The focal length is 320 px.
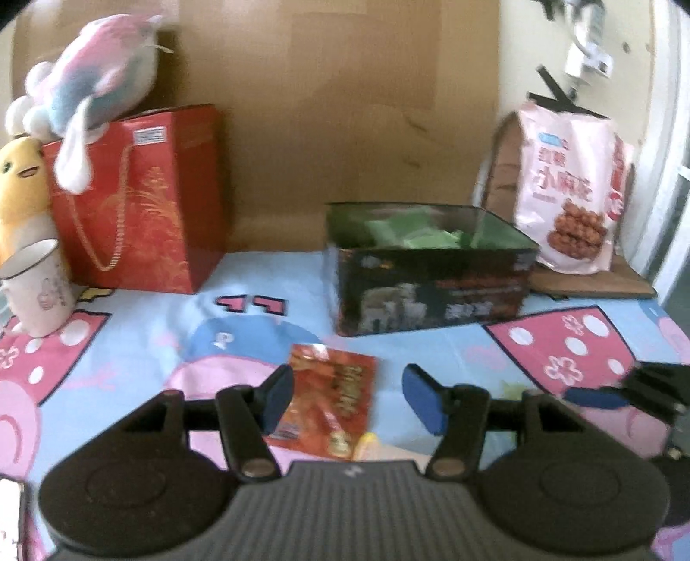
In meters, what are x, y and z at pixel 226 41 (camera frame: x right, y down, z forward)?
(-0.153, -0.304, 0.270)

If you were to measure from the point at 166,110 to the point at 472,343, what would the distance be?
0.35 m

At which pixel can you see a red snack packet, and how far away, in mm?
(331, 397), 213 mm

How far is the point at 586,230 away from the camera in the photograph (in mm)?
362

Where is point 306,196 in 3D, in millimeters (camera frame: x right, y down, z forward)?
(-63, -132, 408)

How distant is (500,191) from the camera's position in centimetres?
42.6

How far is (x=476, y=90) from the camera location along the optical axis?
32.8 centimetres

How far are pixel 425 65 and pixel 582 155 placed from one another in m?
0.25

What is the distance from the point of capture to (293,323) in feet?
0.95

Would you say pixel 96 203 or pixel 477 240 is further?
pixel 477 240

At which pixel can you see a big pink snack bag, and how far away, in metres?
(569, 190), 0.347 metres

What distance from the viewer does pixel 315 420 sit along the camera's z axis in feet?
0.66

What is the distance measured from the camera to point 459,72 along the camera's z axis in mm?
313

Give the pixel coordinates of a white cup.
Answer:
[36, 289]

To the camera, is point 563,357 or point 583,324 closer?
point 563,357

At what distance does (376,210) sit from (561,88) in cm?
37.1

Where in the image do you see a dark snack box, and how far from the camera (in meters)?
(431, 285), 0.268 meters

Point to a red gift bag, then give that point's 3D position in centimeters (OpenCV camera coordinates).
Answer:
[137,199], at (-21.5, -9.6, 25.5)

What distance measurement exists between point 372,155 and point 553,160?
24.4cm

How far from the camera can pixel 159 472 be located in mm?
51

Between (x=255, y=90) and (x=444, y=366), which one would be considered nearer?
(x=444, y=366)

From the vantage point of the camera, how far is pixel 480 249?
0.26 m
